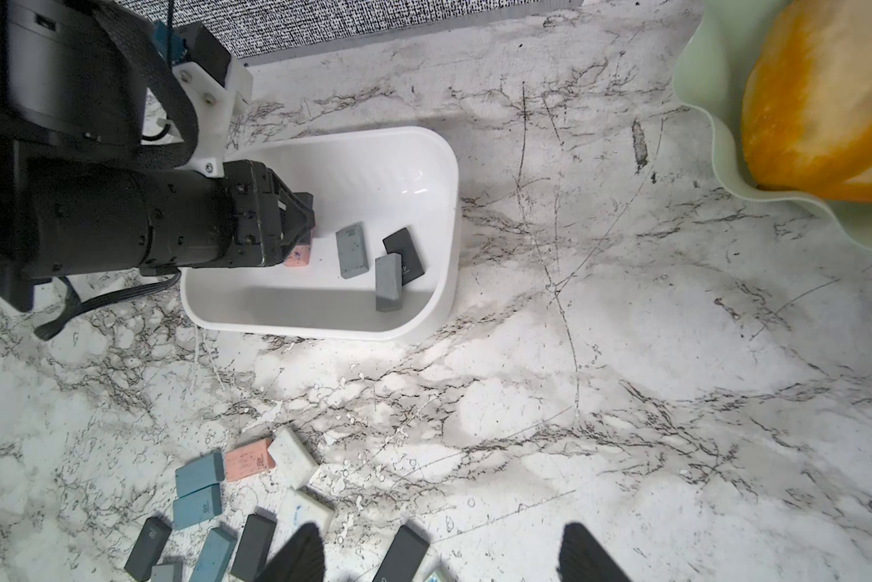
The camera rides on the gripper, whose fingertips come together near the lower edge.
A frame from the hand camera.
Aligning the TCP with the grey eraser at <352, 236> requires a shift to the left.
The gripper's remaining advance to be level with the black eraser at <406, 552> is 12.5 cm.
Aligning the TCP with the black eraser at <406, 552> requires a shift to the left.
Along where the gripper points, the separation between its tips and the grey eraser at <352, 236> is 30.3 cm.
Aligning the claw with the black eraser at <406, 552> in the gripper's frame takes 2.9 cm to the left and 17.7 cm down.
